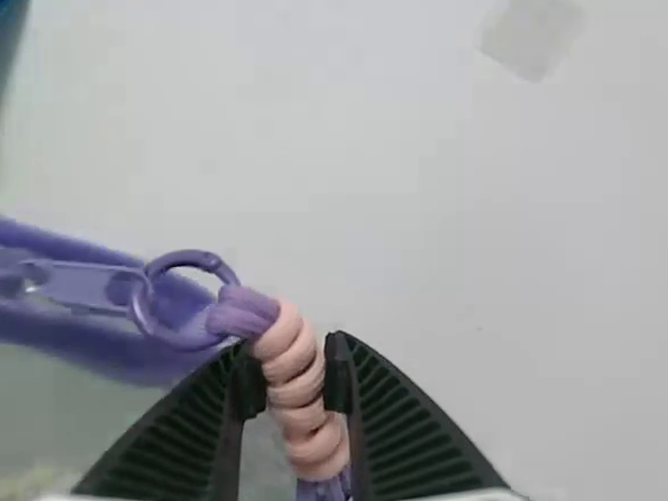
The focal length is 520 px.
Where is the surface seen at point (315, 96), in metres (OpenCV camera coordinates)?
(-0.016, -0.131, 0.440)

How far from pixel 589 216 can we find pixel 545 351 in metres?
0.129

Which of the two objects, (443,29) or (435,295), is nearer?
(443,29)

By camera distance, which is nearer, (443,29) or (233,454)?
(233,454)

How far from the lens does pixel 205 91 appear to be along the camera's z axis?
453 millimetres

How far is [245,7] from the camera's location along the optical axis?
429 millimetres

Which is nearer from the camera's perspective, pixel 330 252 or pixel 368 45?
pixel 368 45

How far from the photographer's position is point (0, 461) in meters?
0.301

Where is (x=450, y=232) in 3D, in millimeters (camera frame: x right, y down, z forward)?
(103, -16, 455)

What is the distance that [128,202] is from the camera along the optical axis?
1.619 ft

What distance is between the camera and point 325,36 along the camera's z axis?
425mm

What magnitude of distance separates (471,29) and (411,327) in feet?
0.859

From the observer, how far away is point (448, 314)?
1.566ft

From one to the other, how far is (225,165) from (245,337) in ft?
1.217

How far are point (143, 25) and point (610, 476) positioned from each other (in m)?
0.596

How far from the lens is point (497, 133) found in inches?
16.73

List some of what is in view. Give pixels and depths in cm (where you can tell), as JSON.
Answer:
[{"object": "pink charm", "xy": [299, 399], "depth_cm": 11.9}, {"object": "pouch", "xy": [41, 300]}, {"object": "purple ring", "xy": [185, 296]}]

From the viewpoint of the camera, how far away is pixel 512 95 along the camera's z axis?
16.37 inches
